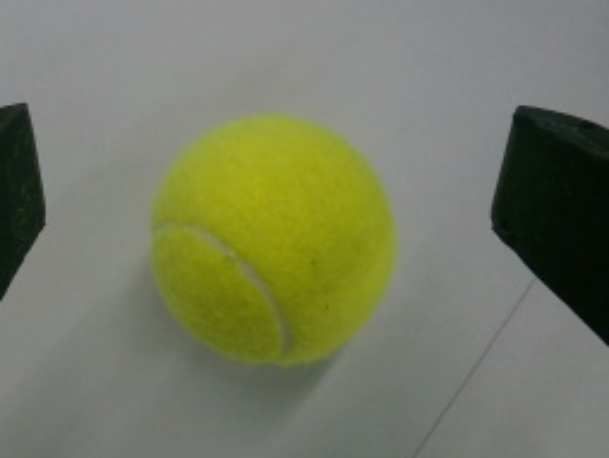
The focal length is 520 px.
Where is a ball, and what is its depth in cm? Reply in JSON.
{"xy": [274, 238], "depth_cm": 11.4}
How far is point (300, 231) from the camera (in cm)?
11.4
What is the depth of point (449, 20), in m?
0.224
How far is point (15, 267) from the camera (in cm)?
8.5
